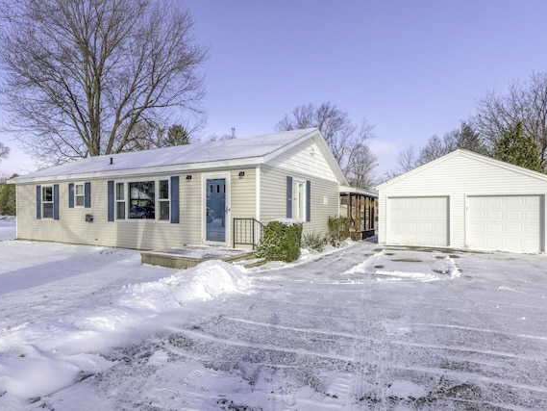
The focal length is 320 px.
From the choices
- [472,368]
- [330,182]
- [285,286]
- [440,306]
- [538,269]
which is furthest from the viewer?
[330,182]

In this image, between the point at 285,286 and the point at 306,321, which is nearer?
the point at 306,321

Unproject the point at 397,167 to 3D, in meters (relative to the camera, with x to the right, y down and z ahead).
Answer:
(14.93, -4.50, 38.15)

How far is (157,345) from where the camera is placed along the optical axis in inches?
123

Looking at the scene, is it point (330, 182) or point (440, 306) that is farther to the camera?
point (330, 182)

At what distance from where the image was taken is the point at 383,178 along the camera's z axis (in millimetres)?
37935

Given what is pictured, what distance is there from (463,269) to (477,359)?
5.39 m

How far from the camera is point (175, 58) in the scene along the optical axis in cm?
2140

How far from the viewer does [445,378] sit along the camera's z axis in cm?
250

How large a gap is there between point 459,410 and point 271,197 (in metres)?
7.57

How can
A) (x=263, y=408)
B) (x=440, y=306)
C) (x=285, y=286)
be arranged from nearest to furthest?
(x=263, y=408)
(x=440, y=306)
(x=285, y=286)

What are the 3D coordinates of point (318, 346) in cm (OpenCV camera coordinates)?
(44, 138, 312)

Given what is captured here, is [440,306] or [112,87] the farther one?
[112,87]

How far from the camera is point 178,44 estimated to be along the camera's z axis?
21112 millimetres

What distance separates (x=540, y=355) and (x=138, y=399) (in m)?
3.45

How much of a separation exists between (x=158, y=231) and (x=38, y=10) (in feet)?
42.0

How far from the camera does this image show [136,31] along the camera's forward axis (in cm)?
2025

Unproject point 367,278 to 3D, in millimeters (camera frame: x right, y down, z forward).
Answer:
(1903, 1472, 6409)

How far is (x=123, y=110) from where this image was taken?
22.2m

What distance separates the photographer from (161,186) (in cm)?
1024

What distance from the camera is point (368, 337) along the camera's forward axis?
335 centimetres

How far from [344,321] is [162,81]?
2212cm

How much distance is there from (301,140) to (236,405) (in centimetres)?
919
